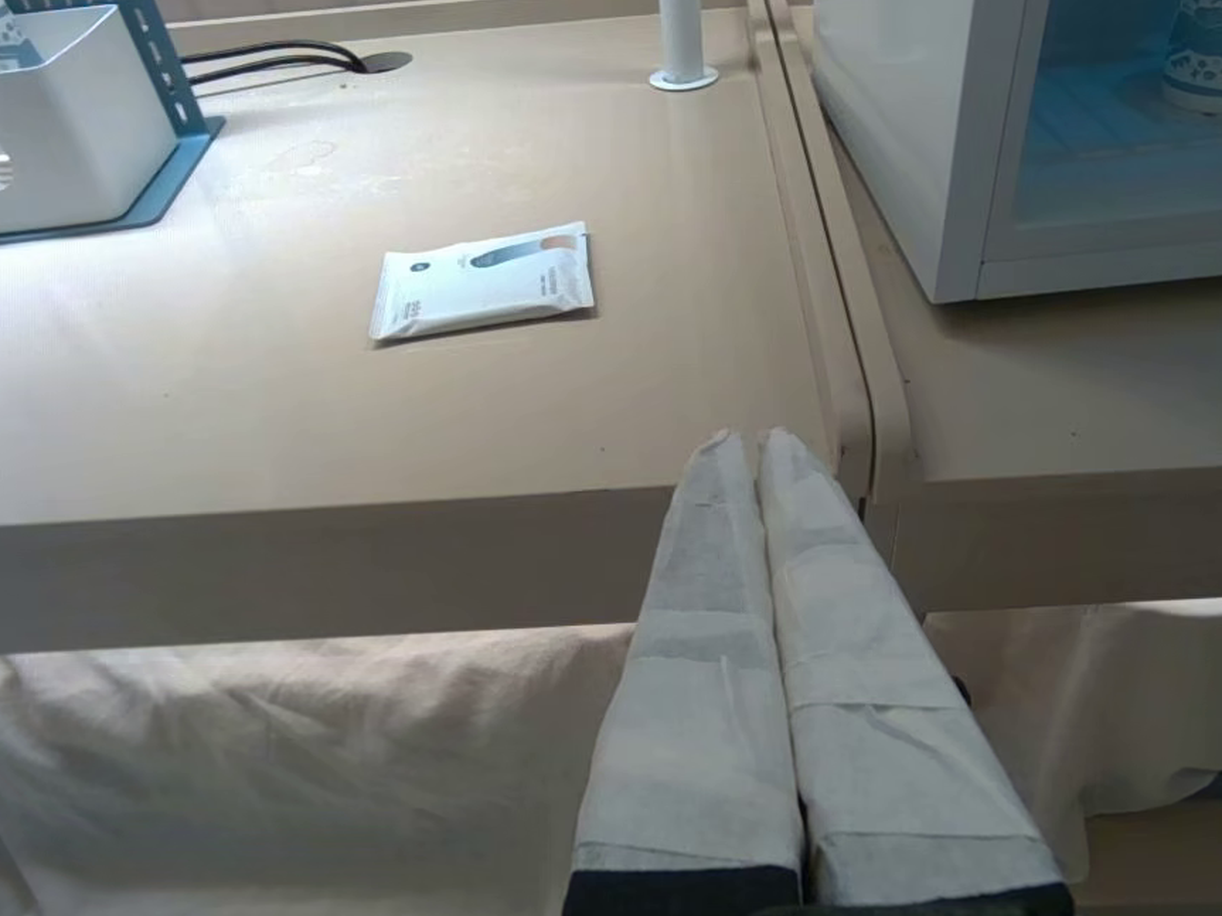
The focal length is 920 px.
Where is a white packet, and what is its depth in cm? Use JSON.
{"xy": [484, 279], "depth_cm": 53.3}
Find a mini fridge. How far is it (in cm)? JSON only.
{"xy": [899, 164], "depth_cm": 49.1}
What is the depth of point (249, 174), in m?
0.694
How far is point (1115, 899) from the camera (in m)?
0.754
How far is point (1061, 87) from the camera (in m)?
0.542
